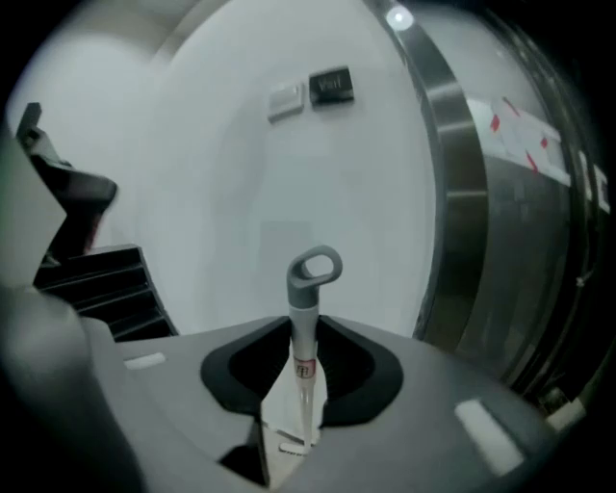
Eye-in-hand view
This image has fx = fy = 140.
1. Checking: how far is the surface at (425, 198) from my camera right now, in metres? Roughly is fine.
0.17 m, roughly.
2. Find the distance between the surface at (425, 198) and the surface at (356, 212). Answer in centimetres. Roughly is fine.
Somewhere around 11 cm.
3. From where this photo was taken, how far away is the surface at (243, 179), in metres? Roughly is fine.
It's roughly 0.30 m from the lens.
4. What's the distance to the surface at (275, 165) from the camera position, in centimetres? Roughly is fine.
Approximately 26 cm.
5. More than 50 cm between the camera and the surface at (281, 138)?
No
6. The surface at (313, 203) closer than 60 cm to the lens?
Yes
